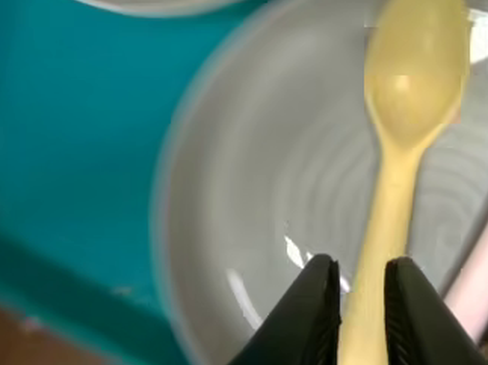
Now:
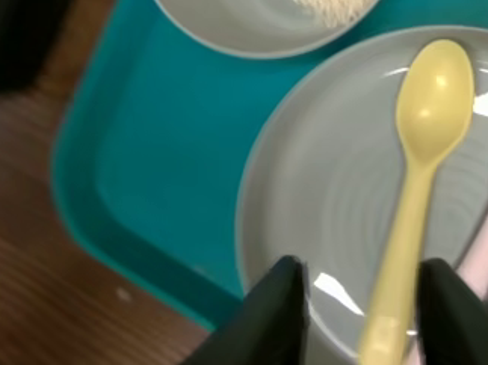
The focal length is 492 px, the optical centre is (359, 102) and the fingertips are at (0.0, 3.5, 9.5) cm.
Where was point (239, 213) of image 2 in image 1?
[159, 219]
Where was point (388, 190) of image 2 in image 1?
[359, 184]
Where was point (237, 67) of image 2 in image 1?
[139, 28]
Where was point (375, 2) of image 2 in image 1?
out of view
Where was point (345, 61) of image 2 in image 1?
[287, 14]
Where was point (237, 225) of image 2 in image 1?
[158, 233]
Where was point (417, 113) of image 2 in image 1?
[393, 80]
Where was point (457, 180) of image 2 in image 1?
[450, 166]
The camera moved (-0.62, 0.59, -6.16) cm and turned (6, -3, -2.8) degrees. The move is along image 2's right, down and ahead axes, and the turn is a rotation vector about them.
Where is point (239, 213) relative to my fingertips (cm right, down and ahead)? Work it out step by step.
Same point in image 1: (159, 219)
Lens distortion: small
With the camera's turn undone = (159, 219) rotated by (-6, 3, 2.8) degrees = (176, 262)
Parallax in x = 176 − 239 = -63 px
Pixels from centre = 176 − 359 = -183 px
Depth = (focal length × move right − pixels from centre × move ahead) ÷ parallax = (492 × (-0.62) − (-183) × (-6.16)) ÷ (-63) = (-305.04 − 1127.28) ÷ (-63) = -1432.32 ÷ (-63) = 22.7 cm
Right of the camera = (x − centre x) × depth ÷ focal length = (239 − 359) × 22.7 ÷ 492 = -5.5 cm
Down from the camera = (y − centre y) × depth ÷ focal length = (213 − 102) × 22.7 ÷ 492 = 5.1 cm
Offset = (right, down, depth) − fingertips = (-5.5, 5.1, 22.7) − (0.0, 3.5, 9.5) = (-5.5, 1.6, 13.2) cm
Would closing now pinch that exact spot? no
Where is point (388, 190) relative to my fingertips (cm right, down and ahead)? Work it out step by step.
Same point in image 1: (359, 184)
Lens distortion: small
With the camera's turn undone = (359, 184) rotated by (-6, 3, 2.8) degrees = (380, 239)
Parallax in y = 239 − 190 = 49 px
Pixels from centre = 239 − 102 = 137 px
Depth = (focal length × move down − pixels from centre × move ahead) ÷ parallax = (492 × 0.59 − 137 × (-6.16)) ÷ 49 = (290.28 − (-843.92)) ÷ 49 = 1134.2 ÷ 49 = 23.1 cm
Right of the camera = (x − centre x) × depth ÷ focal length = (388 − 359) × 23.1 ÷ 492 = 1.4 cm
Down from the camera = (y − centre y) × depth ÷ focal length = (190 − 102) × 23.1 ÷ 492 = 4.1 cm
Offset = (right, down, depth) − fingertips = (1.4, 4.1, 23.1) − (0.0, 3.5, 9.5) = (1.4, 0.6, 13.6) cm
Would closing now pinch that exact spot? no
